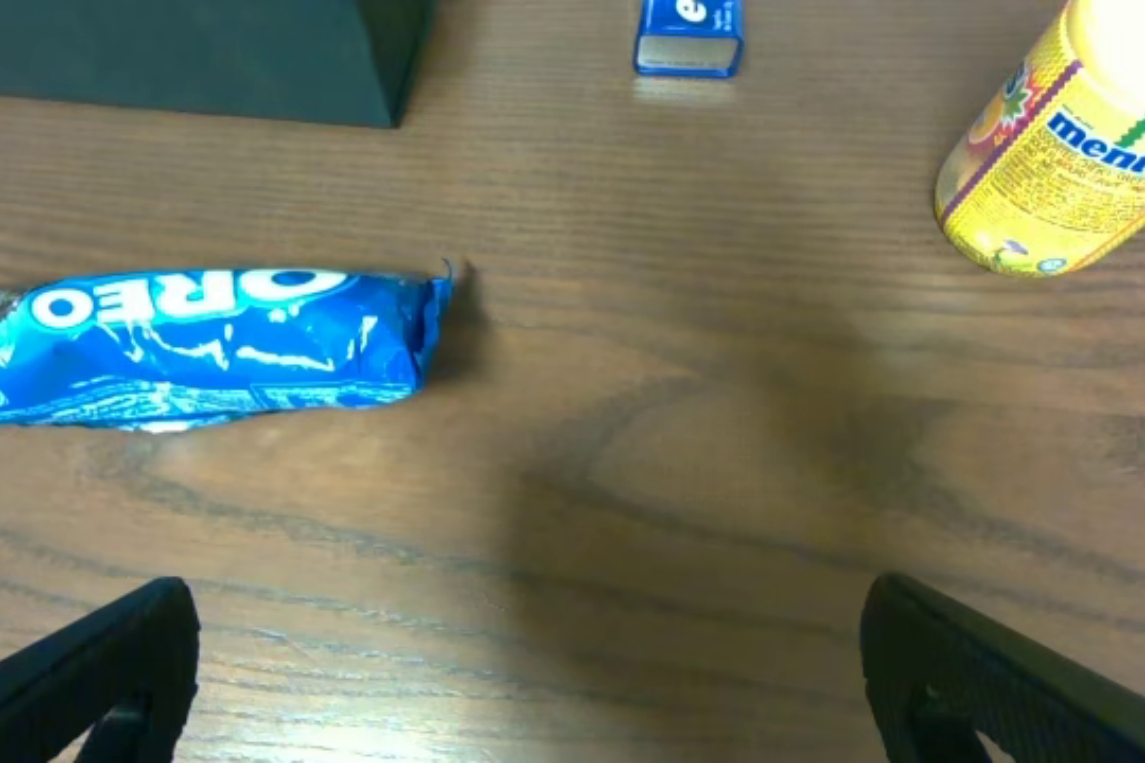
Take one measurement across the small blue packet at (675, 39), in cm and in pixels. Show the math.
Real size ≈ 3.8 cm
Edge pixels: (637, 39), (743, 39)
Size in the image = 743 - 637 = 106 px
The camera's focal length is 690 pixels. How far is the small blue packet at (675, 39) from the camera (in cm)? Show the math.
Distance = focal length × real size / size in the image = 690 × 3.8 / 106 = 24.7 cm
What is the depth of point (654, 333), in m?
0.225
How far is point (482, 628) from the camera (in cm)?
19.3
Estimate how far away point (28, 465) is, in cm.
21.8
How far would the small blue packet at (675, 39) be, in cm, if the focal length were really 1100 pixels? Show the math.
Distance = focal length × real size / size in the image = 1100 × 3.8 / 106 = 39.4 cm
